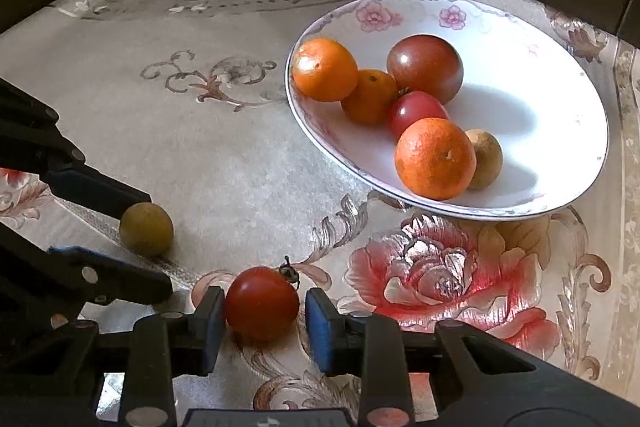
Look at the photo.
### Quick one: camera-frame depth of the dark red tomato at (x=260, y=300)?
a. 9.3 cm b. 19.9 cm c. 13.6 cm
c.

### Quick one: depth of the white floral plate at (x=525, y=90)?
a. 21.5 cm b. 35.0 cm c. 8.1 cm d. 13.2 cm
a.

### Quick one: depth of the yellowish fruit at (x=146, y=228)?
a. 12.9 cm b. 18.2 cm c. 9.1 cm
b.

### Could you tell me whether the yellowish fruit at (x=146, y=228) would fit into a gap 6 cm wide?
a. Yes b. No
a.

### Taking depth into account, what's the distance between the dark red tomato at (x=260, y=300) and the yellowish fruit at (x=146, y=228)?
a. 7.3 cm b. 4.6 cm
a.

